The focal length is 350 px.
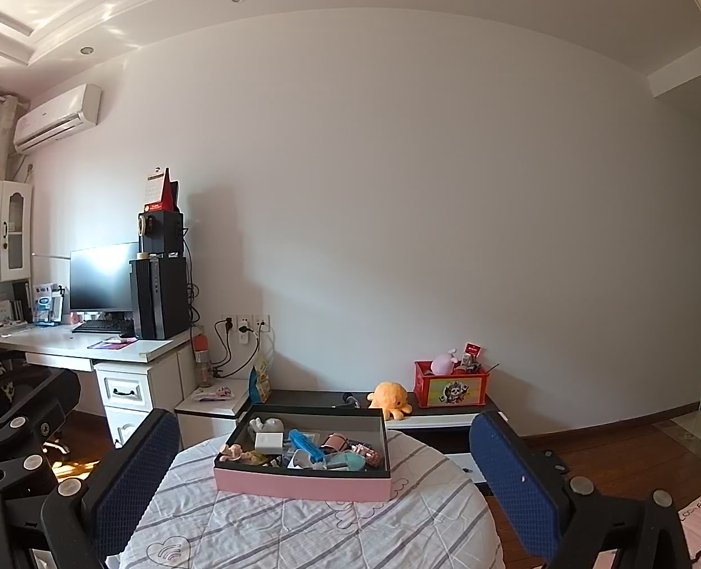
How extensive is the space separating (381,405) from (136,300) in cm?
117.1

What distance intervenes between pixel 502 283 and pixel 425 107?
3.246 feet

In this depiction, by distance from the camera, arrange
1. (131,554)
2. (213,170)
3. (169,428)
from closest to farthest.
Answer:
1. (169,428)
2. (131,554)
3. (213,170)

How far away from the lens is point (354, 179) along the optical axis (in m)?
1.66

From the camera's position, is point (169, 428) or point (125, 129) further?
point (125, 129)

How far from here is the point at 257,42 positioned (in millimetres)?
1610

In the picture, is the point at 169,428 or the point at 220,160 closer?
the point at 169,428

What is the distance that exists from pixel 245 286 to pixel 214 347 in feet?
1.16

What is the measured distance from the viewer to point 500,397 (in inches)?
67.01

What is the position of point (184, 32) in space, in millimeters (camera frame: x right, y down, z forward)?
(-993, -1643, 1590)

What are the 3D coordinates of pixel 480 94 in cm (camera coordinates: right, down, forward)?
(73.3, -106.0, 162.7)

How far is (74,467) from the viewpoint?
1.25m

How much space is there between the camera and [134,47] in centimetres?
156.9

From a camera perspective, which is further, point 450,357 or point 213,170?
point 213,170

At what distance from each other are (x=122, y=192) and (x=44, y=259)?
833 mm

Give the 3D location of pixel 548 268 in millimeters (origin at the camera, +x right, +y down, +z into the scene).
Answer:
(1076, -108, 1668)

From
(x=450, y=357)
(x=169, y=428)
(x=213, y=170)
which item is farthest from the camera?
(x=213, y=170)

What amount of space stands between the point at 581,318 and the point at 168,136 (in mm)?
2543

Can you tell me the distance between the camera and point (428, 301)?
1680 millimetres

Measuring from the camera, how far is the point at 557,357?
5.538ft

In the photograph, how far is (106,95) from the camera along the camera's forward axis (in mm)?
1621

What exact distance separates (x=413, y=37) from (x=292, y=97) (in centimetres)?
80.4

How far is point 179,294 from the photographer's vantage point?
1.51 metres
